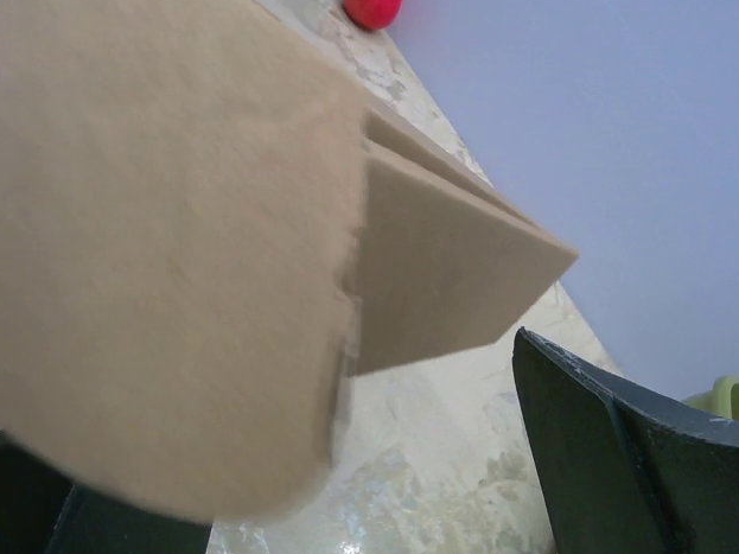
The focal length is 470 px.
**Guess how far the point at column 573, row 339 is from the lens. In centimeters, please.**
61.1cm

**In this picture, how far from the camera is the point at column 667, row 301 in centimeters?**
58.6cm

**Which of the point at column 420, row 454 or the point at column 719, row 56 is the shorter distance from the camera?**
the point at column 420, row 454

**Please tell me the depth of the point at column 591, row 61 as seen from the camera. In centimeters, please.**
54.2cm

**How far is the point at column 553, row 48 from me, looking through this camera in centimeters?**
56.0cm

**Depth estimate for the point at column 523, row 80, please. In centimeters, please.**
59.5cm

